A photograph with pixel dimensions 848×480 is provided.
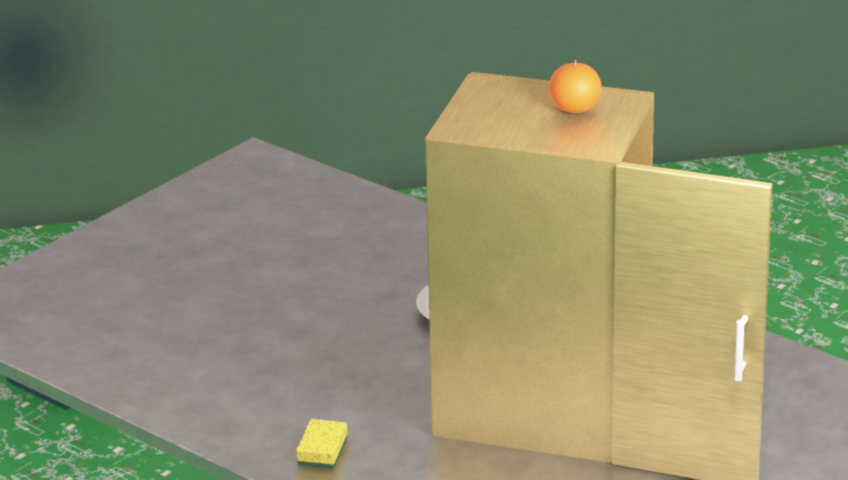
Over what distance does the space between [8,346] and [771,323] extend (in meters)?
2.33

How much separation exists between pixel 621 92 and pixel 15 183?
2.92 m

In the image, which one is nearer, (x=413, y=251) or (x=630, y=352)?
(x=630, y=352)

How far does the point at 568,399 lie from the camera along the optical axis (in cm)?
430.4

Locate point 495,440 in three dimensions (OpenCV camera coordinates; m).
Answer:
(0.115, 0.323, 4.383)

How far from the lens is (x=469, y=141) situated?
163.34 inches

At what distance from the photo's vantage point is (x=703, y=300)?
4.13m

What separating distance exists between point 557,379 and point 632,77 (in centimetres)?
283.8

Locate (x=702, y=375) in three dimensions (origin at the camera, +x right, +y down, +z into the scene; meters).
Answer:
(0.428, 0.208, 4.192)

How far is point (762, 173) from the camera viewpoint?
23.329 feet

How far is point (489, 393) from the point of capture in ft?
14.25

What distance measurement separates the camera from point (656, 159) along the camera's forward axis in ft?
23.51

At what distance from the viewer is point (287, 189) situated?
16.986 ft

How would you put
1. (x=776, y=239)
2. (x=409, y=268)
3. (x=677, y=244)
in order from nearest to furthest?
(x=677, y=244), (x=409, y=268), (x=776, y=239)

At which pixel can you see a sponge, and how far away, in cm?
(322, 443), 435.1 cm

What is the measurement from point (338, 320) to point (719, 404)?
81.8 centimetres

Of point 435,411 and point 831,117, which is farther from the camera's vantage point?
point 831,117

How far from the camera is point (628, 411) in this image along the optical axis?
427.0 cm
